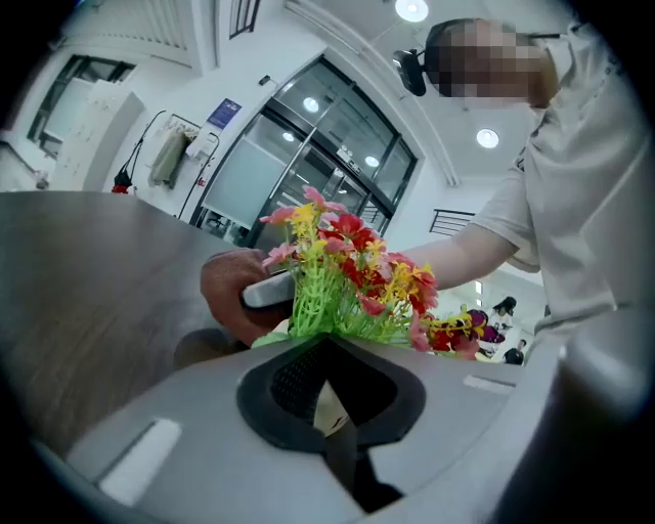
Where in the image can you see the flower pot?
(331,411)

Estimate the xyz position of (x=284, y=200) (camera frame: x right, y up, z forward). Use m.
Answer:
(-0.738, 0.972, 2.494)

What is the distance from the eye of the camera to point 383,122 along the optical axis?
116.90 inches

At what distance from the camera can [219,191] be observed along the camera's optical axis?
78.29 inches

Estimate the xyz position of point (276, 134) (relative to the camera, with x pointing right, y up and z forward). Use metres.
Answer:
(-0.851, 2.069, 2.135)

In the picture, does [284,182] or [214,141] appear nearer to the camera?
[214,141]

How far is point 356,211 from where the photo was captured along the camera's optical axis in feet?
10.35

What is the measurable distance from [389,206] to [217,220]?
361.3 cm

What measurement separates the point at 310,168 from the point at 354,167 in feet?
2.94

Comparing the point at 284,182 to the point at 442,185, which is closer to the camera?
the point at 284,182

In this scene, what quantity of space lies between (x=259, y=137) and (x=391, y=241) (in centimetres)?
339.1

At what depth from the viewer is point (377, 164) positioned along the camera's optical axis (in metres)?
3.21

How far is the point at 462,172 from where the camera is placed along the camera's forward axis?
3522 millimetres

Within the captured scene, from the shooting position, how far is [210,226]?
2155 mm

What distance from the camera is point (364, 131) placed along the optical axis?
2841 millimetres

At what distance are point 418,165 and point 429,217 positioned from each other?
1539 millimetres

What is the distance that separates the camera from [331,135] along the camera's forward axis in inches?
100.22

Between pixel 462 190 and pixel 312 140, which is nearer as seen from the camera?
pixel 312 140
